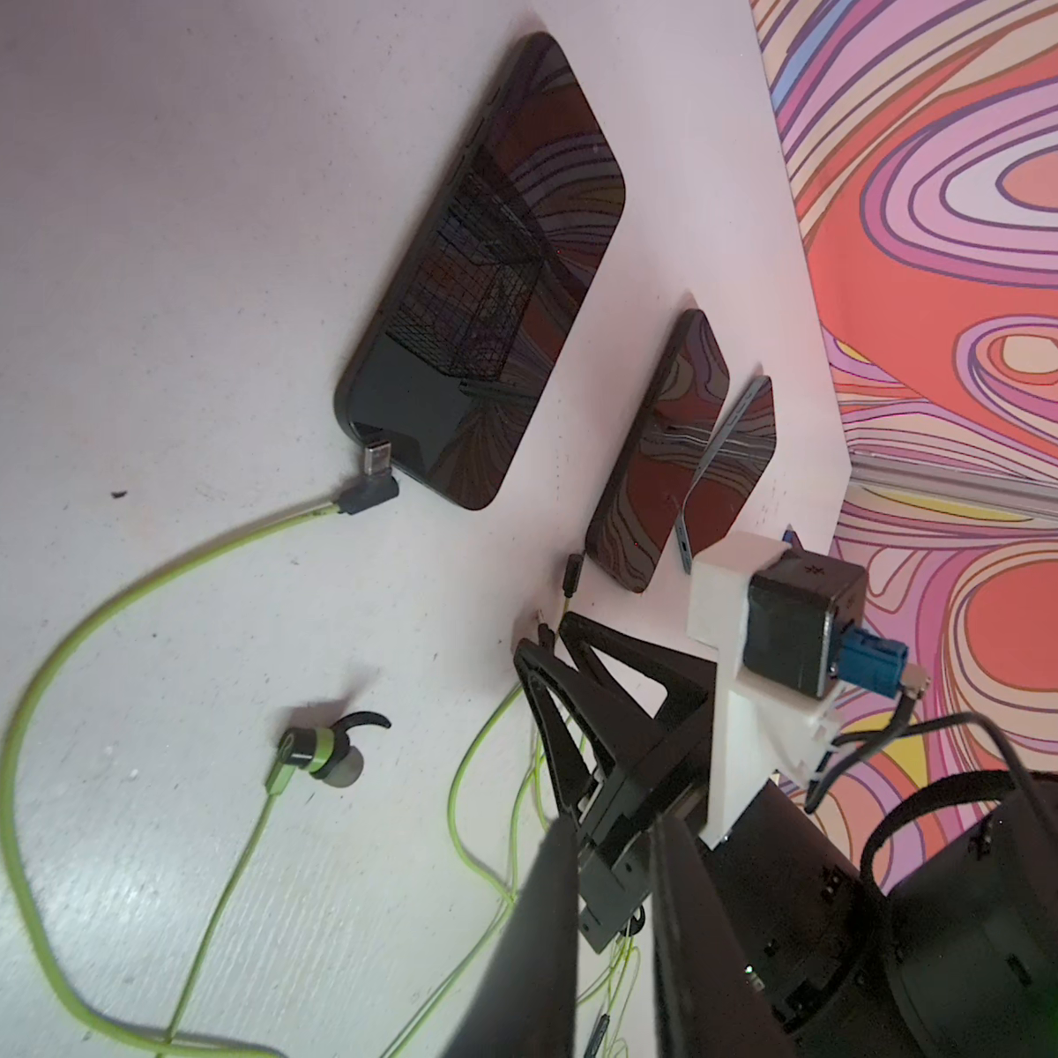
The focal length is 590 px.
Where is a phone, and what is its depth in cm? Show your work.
Pixel: (442, 387)
Opposite edges: (402, 469), (586, 101)
Apparent size = √((586 − 402)² + (469 − 101)²) = 411 px
Physical size ≈ 14.8 cm
Distance from the camera = focal length × physical size ÷ apparent size = 590 × 14.8 ÷ 411 = 21.2 cm
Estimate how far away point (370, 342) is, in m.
0.17
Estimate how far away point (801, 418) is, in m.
0.57
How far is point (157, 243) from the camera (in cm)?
13.1
